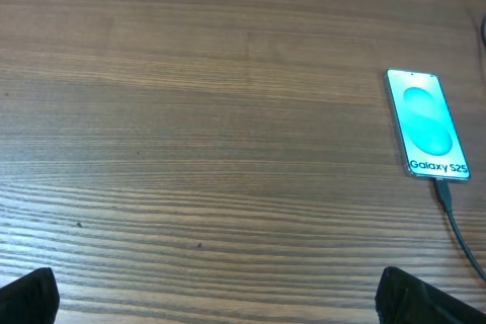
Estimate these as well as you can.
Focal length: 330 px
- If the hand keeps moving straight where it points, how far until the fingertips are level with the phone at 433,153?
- 257 mm in the pointing direction.
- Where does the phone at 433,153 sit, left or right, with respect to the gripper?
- The answer is right.
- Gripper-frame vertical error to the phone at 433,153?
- It's 69 mm down.
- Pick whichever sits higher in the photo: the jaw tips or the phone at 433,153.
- The phone at 433,153 is higher in the photo.
